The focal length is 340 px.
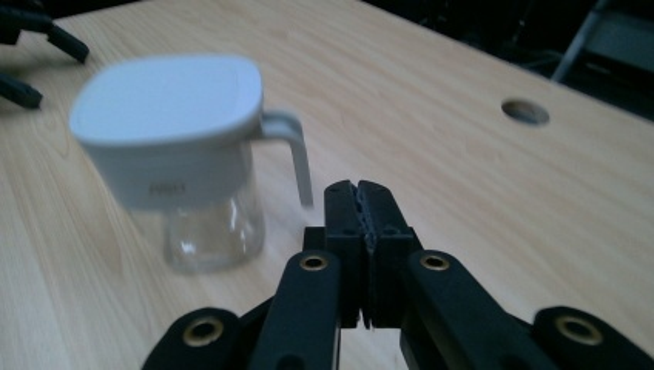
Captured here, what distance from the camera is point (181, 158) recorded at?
0.15m

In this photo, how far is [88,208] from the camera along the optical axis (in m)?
0.26

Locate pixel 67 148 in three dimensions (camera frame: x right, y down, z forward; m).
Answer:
(-0.237, -0.033, 0.304)

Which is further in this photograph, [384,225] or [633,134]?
[633,134]

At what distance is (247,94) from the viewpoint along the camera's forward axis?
170mm

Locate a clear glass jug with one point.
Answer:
[181, 158]

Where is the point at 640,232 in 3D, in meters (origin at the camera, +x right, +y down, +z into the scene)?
(0.243, 0.037, 0.258)

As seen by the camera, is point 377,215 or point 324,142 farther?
point 324,142

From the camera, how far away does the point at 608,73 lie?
5.574 feet

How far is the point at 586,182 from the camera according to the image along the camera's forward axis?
29.2cm

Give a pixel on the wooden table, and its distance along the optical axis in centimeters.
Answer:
[477,191], 28.1 centimeters

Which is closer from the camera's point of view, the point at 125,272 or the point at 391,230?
the point at 391,230

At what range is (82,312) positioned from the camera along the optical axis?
20.6 centimetres

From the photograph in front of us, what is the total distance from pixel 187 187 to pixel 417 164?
0.21 meters

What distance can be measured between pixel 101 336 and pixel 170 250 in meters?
0.06

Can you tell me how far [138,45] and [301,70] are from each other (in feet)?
0.74

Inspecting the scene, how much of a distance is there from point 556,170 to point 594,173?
0.03 metres

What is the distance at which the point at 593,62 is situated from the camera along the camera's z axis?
5.662ft

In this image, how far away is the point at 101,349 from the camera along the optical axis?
19.2 cm
